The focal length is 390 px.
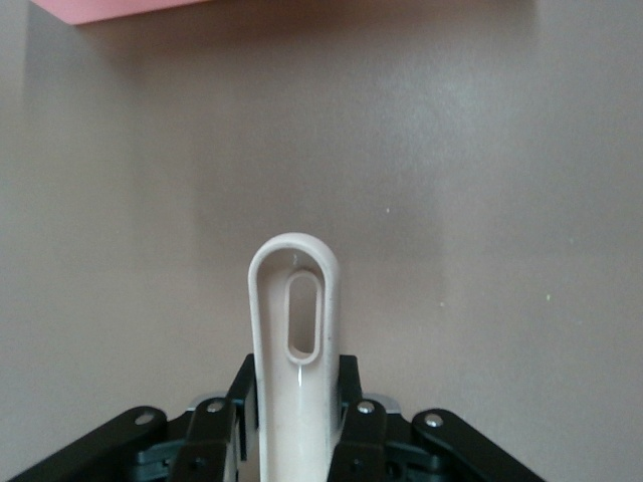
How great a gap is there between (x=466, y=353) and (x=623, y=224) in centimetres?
10.2

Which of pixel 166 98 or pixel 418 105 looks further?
pixel 166 98

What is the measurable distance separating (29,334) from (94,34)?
20.6cm

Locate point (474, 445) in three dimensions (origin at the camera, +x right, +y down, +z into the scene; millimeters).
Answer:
(38, 51, 99)

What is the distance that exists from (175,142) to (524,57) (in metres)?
0.209

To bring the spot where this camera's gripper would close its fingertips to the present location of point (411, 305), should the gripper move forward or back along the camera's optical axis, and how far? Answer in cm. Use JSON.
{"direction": "forward", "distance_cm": 4.6}

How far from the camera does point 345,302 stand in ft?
0.711

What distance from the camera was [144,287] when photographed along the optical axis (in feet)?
0.790

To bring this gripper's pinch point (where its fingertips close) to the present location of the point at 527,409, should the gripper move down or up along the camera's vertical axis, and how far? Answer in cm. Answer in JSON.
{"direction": "down", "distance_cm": 2.1}

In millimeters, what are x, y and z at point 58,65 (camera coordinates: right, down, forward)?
(-184, -124, 267)

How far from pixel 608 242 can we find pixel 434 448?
157 millimetres

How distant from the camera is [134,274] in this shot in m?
0.243

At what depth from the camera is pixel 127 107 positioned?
0.832 ft

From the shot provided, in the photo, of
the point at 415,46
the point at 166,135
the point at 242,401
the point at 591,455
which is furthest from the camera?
the point at 166,135

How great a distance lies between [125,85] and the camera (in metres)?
0.255

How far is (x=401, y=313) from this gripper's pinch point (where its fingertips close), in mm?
74

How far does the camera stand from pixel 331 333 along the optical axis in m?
0.130

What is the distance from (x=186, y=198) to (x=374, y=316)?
0.134 metres

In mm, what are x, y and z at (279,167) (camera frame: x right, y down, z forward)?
(-27, -46, 230)

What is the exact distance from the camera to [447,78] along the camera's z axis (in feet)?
0.709

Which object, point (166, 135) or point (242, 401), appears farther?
point (166, 135)

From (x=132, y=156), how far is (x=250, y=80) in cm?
9.1

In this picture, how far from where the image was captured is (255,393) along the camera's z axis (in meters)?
0.142

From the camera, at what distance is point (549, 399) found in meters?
0.194

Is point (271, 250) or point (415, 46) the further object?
point (415, 46)

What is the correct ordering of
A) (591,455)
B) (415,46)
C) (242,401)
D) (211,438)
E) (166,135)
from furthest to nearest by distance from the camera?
1. (166,135)
2. (415,46)
3. (591,455)
4. (242,401)
5. (211,438)

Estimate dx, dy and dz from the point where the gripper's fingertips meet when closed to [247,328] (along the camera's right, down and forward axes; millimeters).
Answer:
(-34, -14, 62)
